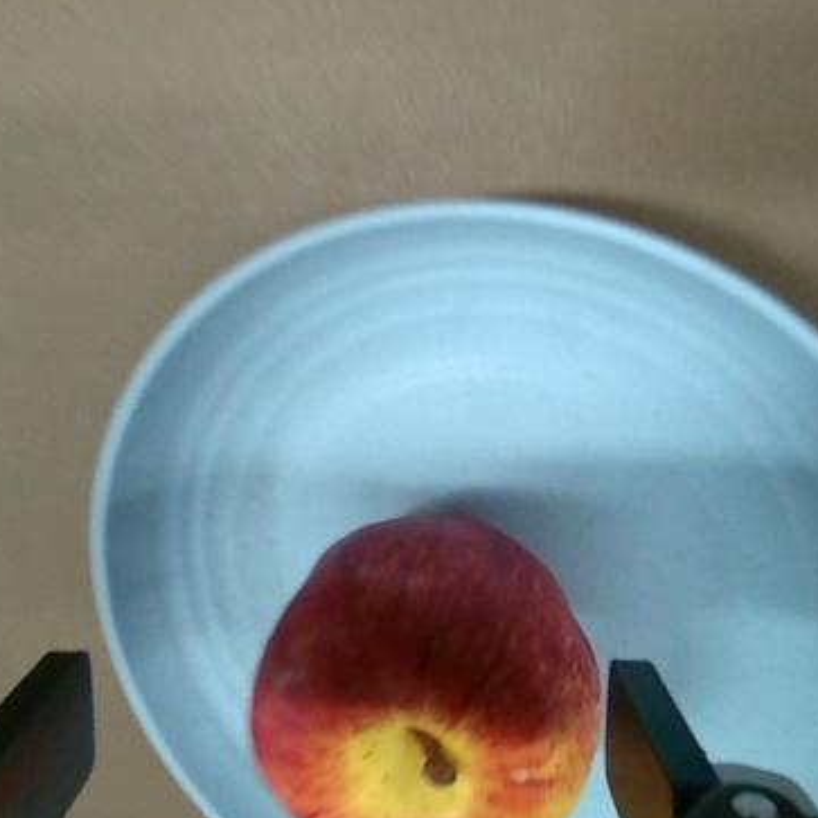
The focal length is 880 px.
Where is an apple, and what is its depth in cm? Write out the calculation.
Pixel: (427, 713)
Opposite edges: (290, 604), (575, 803)
Size in the image = sqrt((575 - 290)**2 + (803 - 604)**2) = 348 px
Real size ~ 6.6 cm
Distance from the camera = focal length * real size / size in the image = 880 * 6.6 / 348 = 16.7 cm
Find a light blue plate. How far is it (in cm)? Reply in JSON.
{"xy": [537, 368], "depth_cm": 19.6}
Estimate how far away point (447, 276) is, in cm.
19.0
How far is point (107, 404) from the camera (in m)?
0.24
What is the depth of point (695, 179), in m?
0.18
